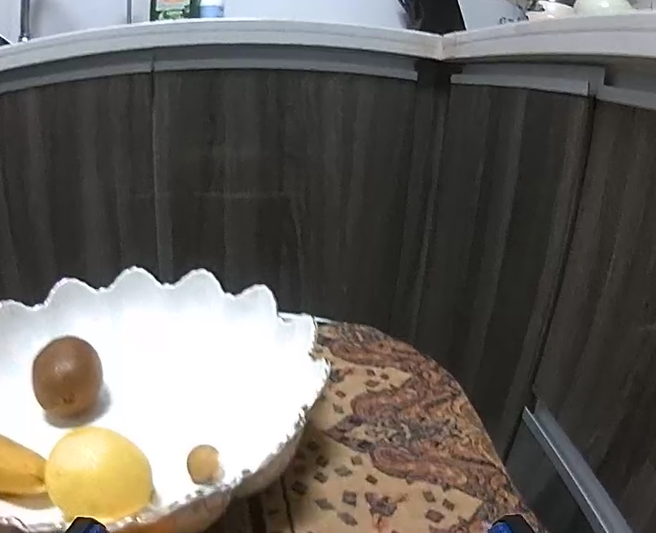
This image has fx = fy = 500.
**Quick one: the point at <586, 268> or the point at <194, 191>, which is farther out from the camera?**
the point at <194, 191>

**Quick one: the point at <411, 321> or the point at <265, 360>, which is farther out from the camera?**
the point at <411, 321>

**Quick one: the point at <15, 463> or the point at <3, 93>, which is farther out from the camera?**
the point at <3, 93>

